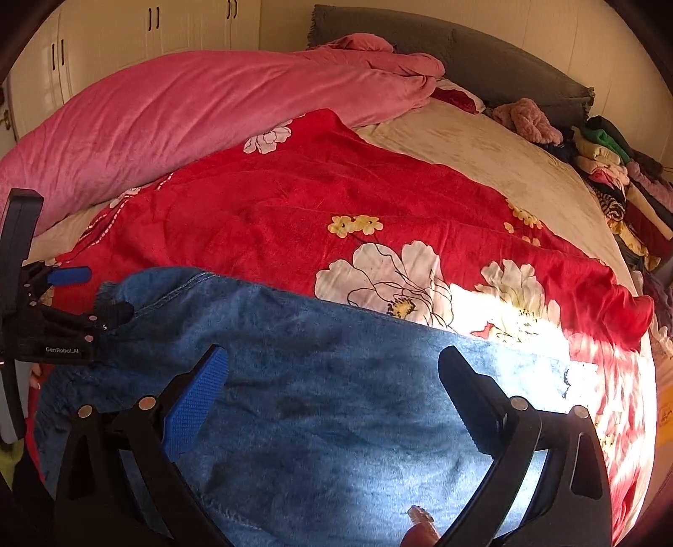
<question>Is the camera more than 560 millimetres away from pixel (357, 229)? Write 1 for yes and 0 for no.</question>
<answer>0</answer>
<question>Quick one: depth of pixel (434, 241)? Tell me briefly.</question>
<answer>240 millimetres.</answer>
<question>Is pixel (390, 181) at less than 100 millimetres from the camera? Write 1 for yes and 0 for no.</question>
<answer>0</answer>
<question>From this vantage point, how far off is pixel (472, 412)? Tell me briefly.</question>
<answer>72 millimetres from the camera.</answer>
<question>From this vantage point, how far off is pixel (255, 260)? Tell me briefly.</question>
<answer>It's 221 millimetres away.</answer>
